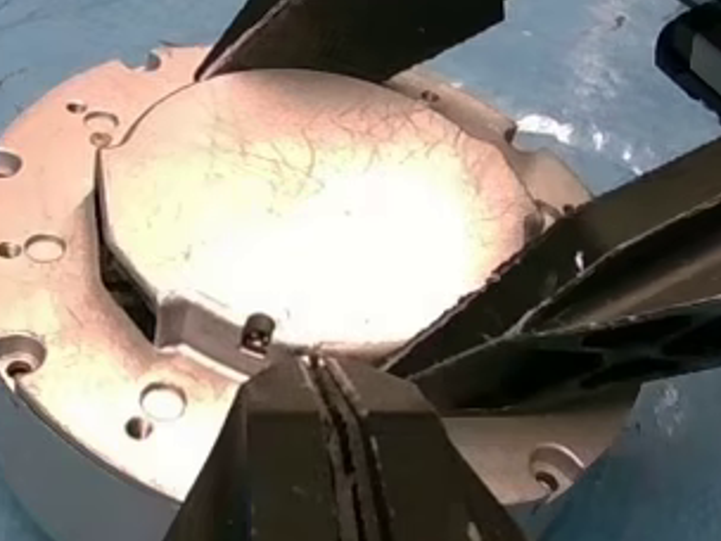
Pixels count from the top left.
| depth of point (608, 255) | 10.4cm |
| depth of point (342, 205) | 12.4cm |
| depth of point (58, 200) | 12.4cm |
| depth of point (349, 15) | 14.1cm |
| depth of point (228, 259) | 11.3cm |
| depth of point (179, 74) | 14.5cm |
